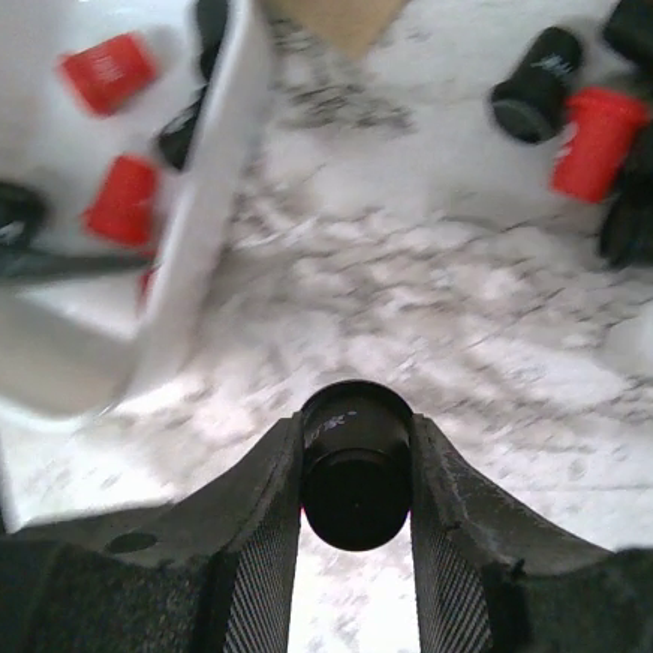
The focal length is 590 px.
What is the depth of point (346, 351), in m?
0.31
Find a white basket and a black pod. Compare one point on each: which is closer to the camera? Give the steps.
White basket: pixel (51, 355), depth ≈ 34.4 cm
Black pod: pixel (527, 104), depth ≈ 25.1 cm
Comparison: 25.1 < 34.4
Answer: black pod
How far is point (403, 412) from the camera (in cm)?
15.3
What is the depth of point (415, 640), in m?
0.30
